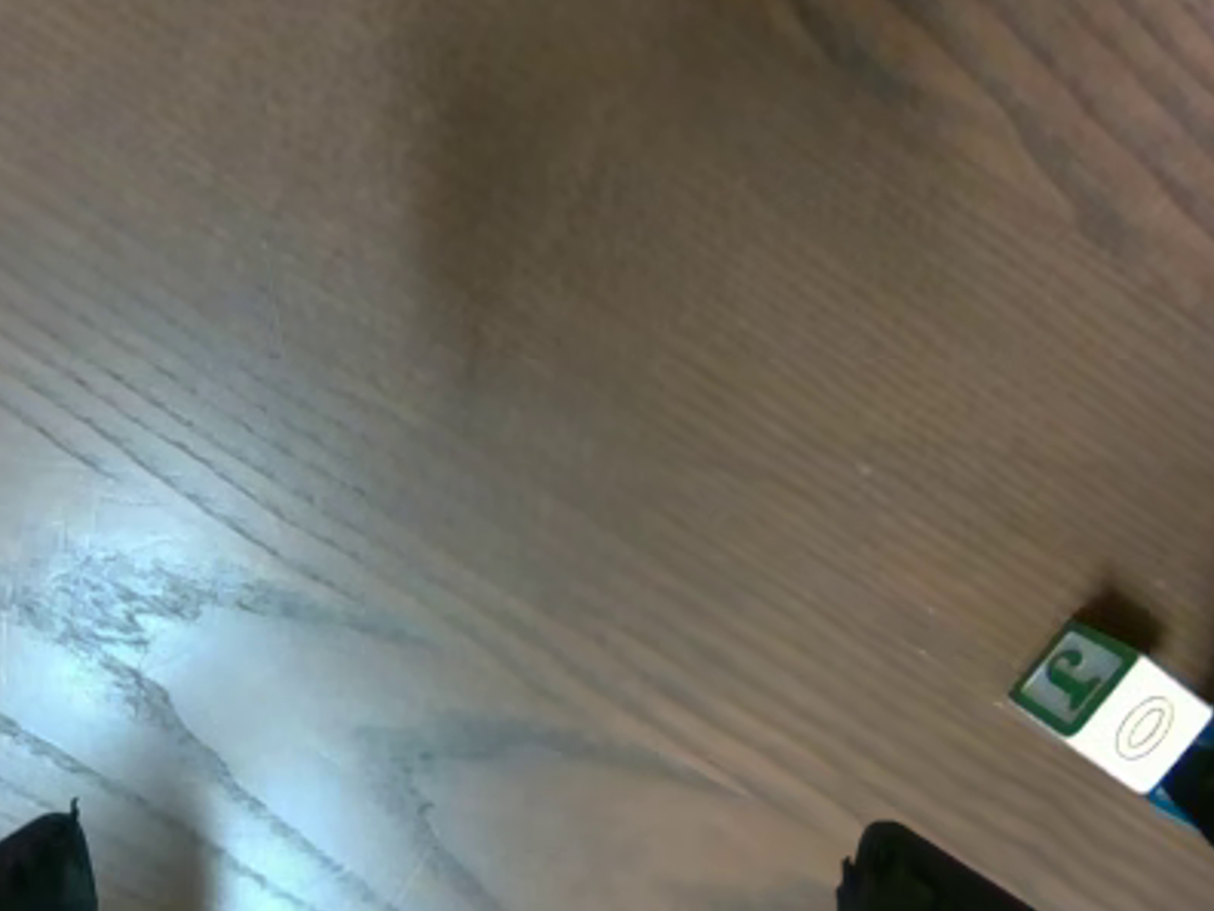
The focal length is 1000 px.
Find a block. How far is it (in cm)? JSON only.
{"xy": [1108, 700], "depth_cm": 26.5}
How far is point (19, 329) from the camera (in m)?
0.244
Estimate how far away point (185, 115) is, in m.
0.237
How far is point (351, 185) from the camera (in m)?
0.244
